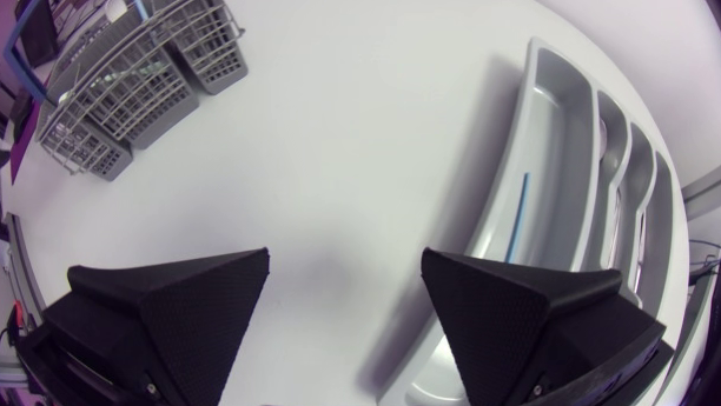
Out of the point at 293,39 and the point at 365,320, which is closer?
the point at 365,320

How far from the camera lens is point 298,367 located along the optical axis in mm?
169

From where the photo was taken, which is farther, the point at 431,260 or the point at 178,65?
the point at 178,65

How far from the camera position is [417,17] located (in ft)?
0.889

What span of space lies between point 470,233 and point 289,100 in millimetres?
197

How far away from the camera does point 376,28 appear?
10.28 inches

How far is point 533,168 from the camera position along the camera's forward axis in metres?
0.214

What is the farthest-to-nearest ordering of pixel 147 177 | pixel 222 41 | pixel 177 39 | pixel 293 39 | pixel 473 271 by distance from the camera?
pixel 293 39 > pixel 147 177 > pixel 222 41 > pixel 177 39 > pixel 473 271

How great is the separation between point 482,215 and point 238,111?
0.227 metres

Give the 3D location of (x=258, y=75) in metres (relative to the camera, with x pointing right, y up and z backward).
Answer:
(-0.104, 0.130, -0.239)

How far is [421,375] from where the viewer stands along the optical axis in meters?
0.166

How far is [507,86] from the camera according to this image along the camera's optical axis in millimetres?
243

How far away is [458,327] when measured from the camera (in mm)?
77

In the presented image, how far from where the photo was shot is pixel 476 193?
8.23 inches

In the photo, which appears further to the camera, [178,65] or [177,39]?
[178,65]

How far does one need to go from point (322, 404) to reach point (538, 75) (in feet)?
1.233

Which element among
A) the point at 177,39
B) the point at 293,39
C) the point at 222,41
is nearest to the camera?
the point at 177,39

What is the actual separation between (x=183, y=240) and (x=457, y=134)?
0.848ft

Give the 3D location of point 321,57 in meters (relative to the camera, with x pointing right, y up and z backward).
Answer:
(-0.040, 0.151, -0.246)

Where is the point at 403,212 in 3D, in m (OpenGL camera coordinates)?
(0.033, -0.007, -0.203)

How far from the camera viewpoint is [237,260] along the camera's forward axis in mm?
77

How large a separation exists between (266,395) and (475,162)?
259 millimetres

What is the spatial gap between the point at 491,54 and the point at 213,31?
0.298 metres
